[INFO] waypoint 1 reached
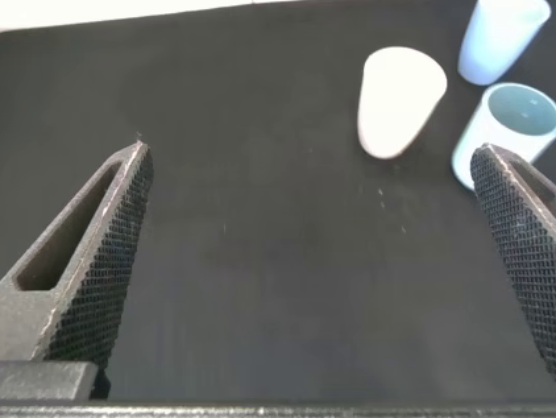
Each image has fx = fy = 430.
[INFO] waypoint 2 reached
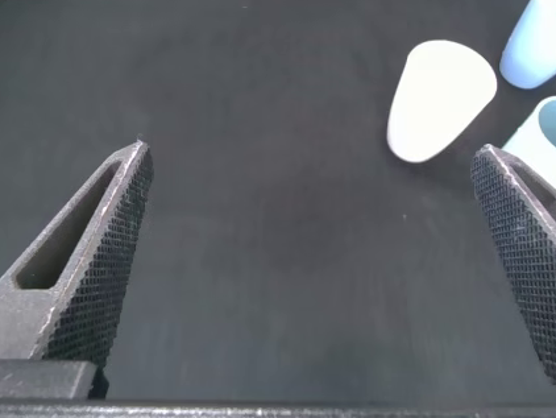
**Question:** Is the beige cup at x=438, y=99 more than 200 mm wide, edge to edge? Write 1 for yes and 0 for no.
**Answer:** 0

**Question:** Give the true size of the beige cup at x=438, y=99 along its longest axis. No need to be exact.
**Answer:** 112 mm

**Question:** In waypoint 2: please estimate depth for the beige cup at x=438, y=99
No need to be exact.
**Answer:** 366 mm

